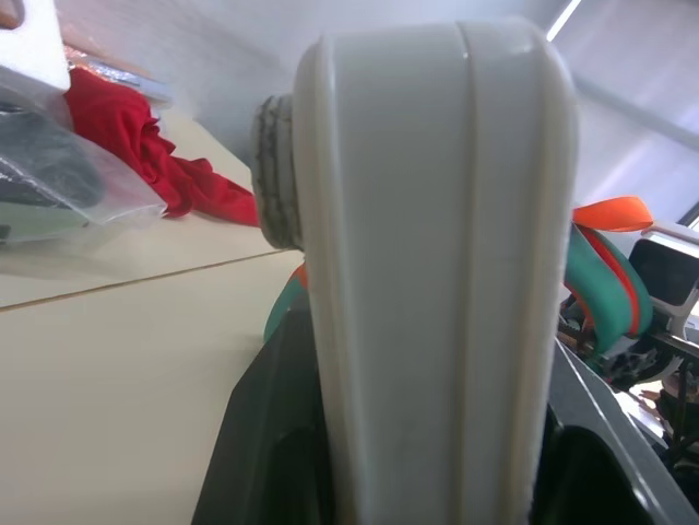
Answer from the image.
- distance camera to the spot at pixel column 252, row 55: 855 mm
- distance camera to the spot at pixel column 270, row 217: 64 mm
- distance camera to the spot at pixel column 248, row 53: 848 mm
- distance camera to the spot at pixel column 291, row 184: 62 mm
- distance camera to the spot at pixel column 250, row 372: 68 mm
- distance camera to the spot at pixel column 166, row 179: 411 mm
